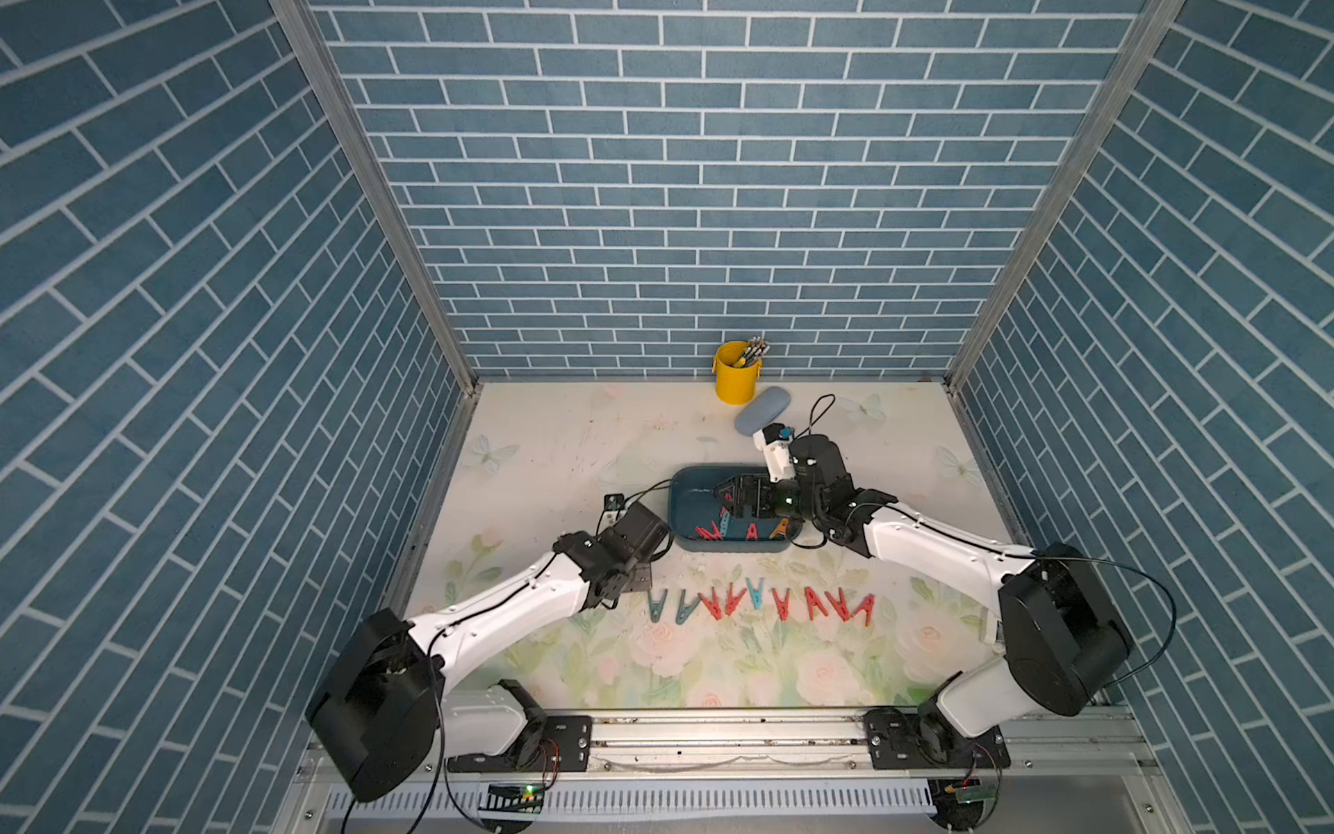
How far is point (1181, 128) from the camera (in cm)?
69.8
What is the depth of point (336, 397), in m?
0.805
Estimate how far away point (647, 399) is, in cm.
119.8
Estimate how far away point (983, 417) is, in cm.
117.8
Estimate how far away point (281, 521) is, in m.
0.700
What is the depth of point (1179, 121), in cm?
70.1
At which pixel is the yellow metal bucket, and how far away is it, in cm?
(736, 385), 117.0 cm
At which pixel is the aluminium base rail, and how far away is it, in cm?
(802, 748), 76.6 cm
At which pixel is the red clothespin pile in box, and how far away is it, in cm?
(753, 531), 96.1 cm
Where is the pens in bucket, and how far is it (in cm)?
(756, 348), 105.7 cm
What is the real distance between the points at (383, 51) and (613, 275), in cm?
48.1
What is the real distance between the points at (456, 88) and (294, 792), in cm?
106.1
